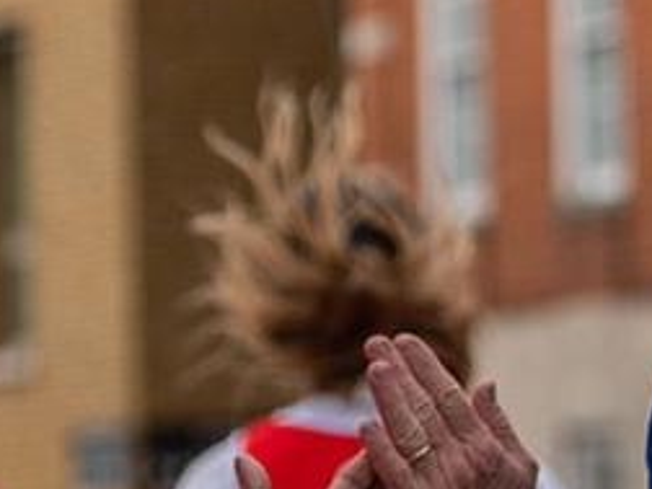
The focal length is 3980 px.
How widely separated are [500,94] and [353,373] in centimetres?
2197

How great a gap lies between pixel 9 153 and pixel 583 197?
4.90m

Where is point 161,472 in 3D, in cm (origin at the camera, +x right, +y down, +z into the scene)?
(-116, 161, 2817)

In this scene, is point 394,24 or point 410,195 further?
point 394,24

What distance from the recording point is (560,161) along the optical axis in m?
28.4

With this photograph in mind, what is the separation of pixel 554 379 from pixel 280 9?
11.6 ft

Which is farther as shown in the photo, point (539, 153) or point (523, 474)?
point (539, 153)

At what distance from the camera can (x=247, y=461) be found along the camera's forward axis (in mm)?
4488

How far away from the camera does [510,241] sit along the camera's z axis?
95.3 ft

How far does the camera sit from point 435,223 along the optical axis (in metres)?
7.36

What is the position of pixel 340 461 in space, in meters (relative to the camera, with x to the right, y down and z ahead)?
(0.02, 0.38, 6.96)

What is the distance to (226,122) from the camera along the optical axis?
95.3ft

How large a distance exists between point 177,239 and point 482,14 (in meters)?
3.00

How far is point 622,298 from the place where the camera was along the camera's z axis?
27.6 m

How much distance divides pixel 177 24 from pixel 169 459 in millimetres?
3181

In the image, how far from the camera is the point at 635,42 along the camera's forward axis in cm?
2754

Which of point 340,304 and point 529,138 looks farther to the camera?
point 529,138

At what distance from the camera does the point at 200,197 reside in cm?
2814

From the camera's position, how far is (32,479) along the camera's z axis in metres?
29.4

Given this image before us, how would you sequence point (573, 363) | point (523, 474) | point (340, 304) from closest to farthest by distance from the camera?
1. point (523, 474)
2. point (340, 304)
3. point (573, 363)

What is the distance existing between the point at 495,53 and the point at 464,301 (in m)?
22.1

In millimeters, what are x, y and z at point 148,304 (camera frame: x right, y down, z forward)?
(-1264, 424, 28365)

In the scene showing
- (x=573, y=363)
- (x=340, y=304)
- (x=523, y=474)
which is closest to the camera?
(x=523, y=474)
